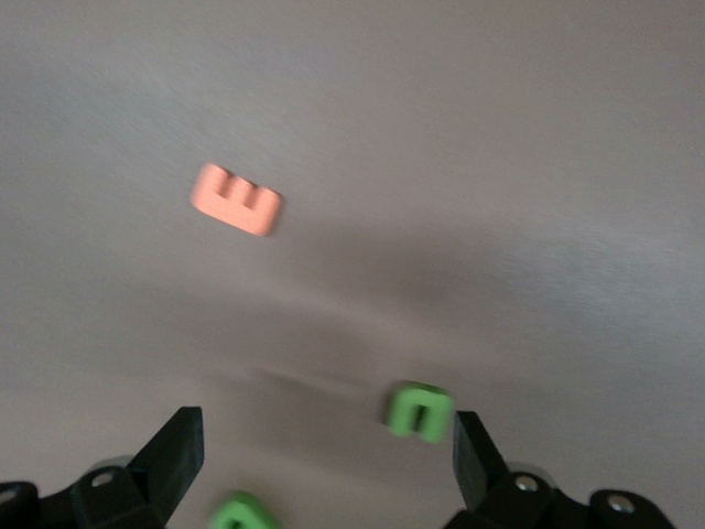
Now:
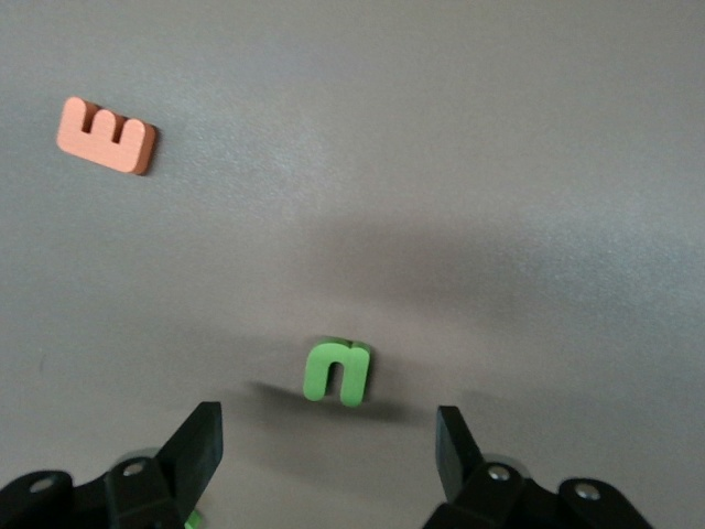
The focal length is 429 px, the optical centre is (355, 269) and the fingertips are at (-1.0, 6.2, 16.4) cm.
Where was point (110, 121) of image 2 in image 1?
[242, 187]
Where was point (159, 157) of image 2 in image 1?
[282, 221]
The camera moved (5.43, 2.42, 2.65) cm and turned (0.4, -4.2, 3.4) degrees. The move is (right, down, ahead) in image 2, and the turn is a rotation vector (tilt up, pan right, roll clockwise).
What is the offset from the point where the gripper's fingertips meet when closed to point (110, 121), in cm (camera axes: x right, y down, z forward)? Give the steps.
Same point in image 1: (242, 187)
Lens distortion: small
Without the rotation = (242, 187) rotated by (-0.4, 4.2, -3.4) degrees = (271, 197)
Parallax in x = 271 - 110 = 161 px
Pixels from centre = 271 - 355 = -84 px
Depth = (focal length * move right - pixels from centre * move ahead) / parallax = (429 * 5.43 - (-84) * 2.65) / 161 = (2329.47 - (-222.6)) / 161 = 2552.07 / 161 = 15.9 cm
Right of the camera: about -9.3 cm
Down from the camera: about -5.5 cm
From the fingertips = (right, down, depth) - fingertips = (-9.3, -5.5, 15.9) - (-1.0, 6.2, 16.4) = (-8.3, -11.7, -0.5) cm
If I closed now, would that point be between the fingertips? no
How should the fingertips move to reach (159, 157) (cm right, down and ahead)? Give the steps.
Same point in image 1: (282, 221)
Lens distortion: small
Without the rotation = (282, 221) rotated by (-0.4, 4.2, -3.4) degrees = (311, 228)
Parallax in x = 311 - 159 = 152 px
Pixels from centre = 311 - 355 = -44 px
Depth = (focal length * move right - pixels from centre * move ahead) / parallax = (429 * 5.43 - (-44) * 2.65) / 152 = (2329.47 - (-116.6)) / 152 = 2446.07 / 152 = 16.1 cm
Right of the camera: about -7.5 cm
Down from the camera: about -4.3 cm
From the fingertips = (right, down, depth) - fingertips = (-7.5, -4.3, 16.1) - (-1.0, 6.2, 16.4) = (-6.5, -10.5, -0.3) cm
If I closed now, would that point be between the fingertips? no
